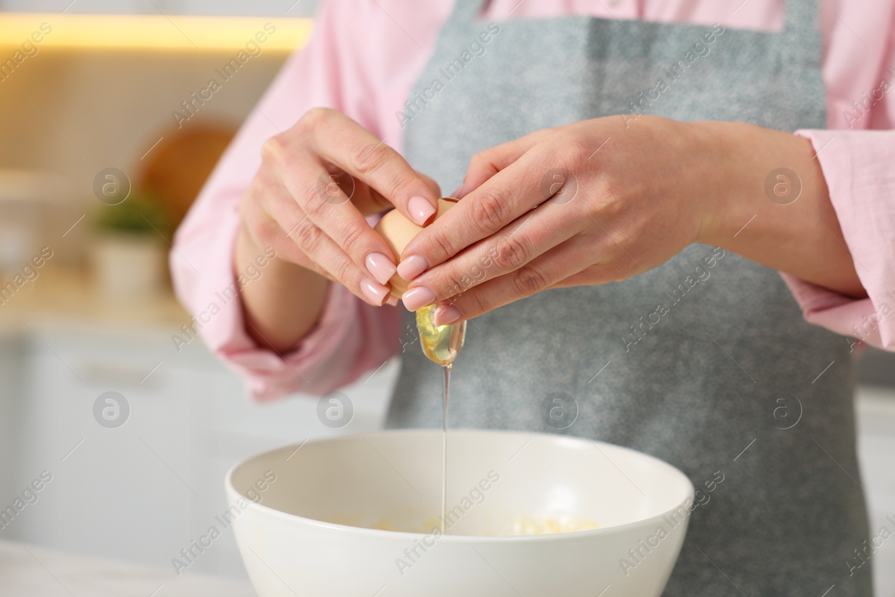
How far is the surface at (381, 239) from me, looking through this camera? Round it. It's roughly 71 centimeters from the lens.
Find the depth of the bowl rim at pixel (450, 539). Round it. The bowl rim at pixel (450, 539) sits about 60 centimeters away.
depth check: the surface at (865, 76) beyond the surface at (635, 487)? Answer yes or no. Yes.
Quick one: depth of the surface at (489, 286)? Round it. About 70 centimeters from the camera.
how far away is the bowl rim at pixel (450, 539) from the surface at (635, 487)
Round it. About 18 centimeters, straight-line.
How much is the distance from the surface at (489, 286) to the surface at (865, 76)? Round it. Somewhere around 33 centimeters.
